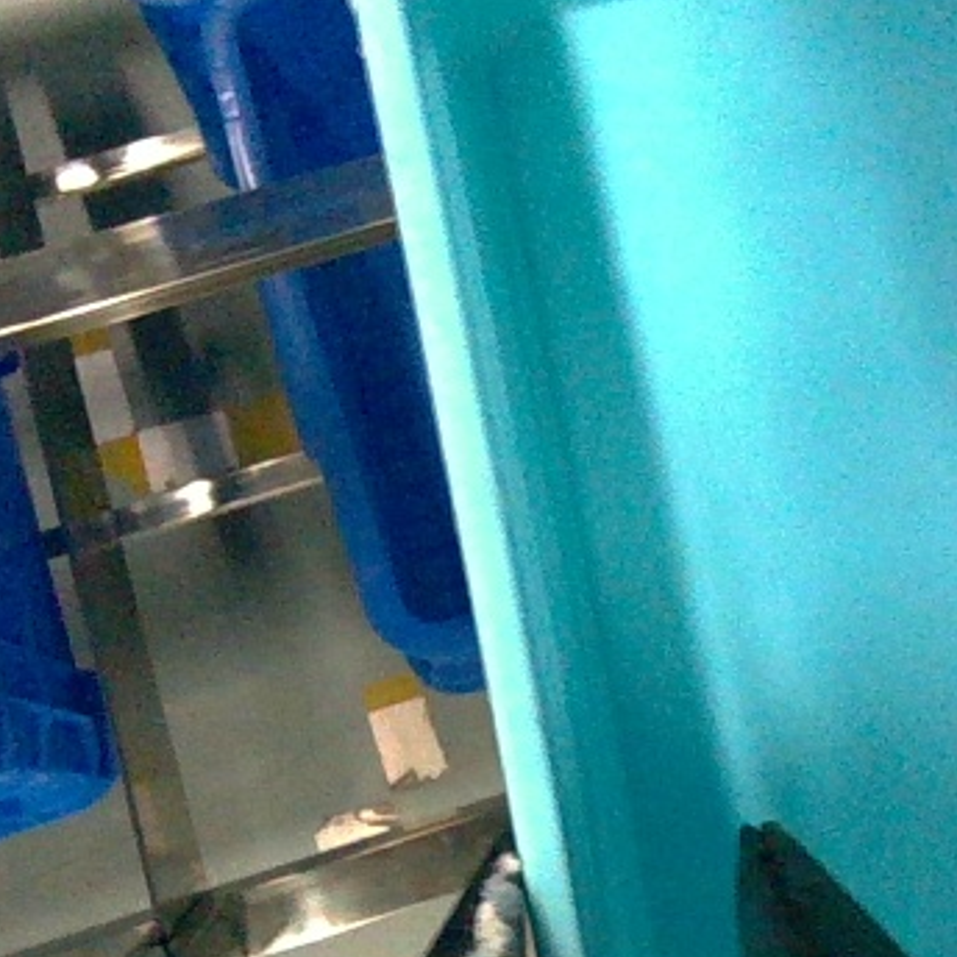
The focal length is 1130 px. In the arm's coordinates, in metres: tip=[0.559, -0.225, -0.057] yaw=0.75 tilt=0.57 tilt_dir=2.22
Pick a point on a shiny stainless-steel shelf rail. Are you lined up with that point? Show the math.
Shiny stainless-steel shelf rail: pixel (118, 274)
Spot straight below the gripper: (563, 774)
Offset right in the image: about -0.100 m
Offset up in the image: about 0.117 m
Image right, in the arm's axes = (cos(yaw), sin(yaw)) = (cos(0.75), sin(0.75)) = (0.732, 0.682)
Image up, in the arm's axes = (-sin(yaw), cos(yaw)) = (-0.682, 0.732)
Move = offset right * image right + offset up * image up = -0.100 * (0.732, 0.682) + 0.117 * (-0.682, 0.732) = (-0.153, 0.017) m
Goal = tip + move = (0.559, -0.225) + (-0.153, 0.017) = (0.406, -0.208) m
Distance to move = sqrt((-0.153)^2 + 0.017^2) = 0.154 m
Lined up (within 0.02 m)? 0.154 >= 0.02, so no
